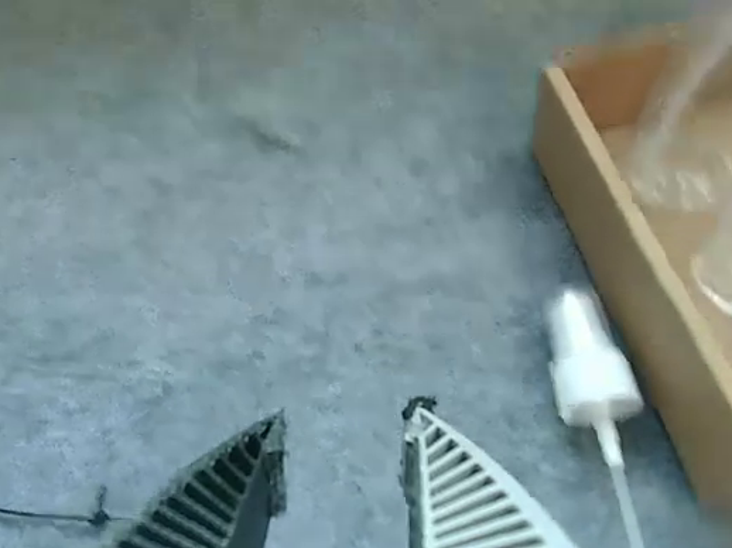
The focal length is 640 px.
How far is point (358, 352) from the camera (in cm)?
22.7
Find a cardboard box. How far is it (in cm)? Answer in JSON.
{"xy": [691, 353], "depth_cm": 17.3}
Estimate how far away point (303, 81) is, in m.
0.288
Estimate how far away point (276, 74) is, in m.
0.293
